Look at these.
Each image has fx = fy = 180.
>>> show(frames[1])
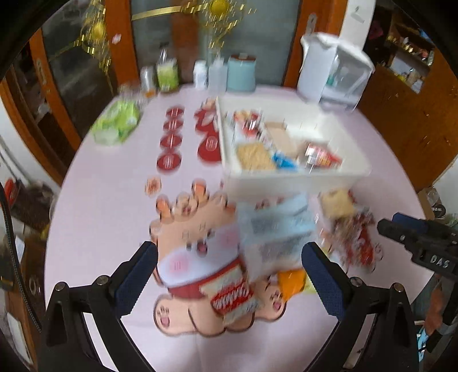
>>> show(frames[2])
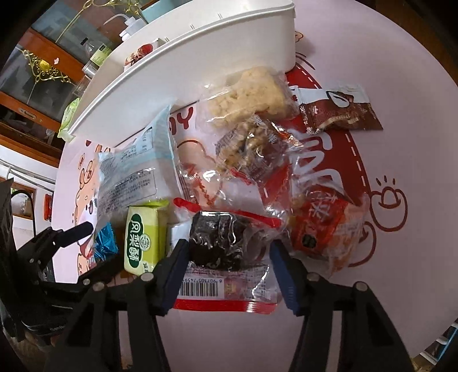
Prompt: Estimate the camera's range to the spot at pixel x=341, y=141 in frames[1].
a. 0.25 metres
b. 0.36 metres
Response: b

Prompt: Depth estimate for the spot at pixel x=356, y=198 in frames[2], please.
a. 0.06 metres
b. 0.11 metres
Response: b

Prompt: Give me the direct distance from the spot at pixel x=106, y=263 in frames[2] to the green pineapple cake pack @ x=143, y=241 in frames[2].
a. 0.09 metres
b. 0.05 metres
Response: b

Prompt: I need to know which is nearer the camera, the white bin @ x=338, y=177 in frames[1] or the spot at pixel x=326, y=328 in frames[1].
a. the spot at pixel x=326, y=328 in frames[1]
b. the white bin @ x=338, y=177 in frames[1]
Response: a

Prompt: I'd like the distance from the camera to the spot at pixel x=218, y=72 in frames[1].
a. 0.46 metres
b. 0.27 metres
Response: a

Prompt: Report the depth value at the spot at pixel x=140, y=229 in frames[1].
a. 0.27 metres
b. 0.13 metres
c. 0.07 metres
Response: a

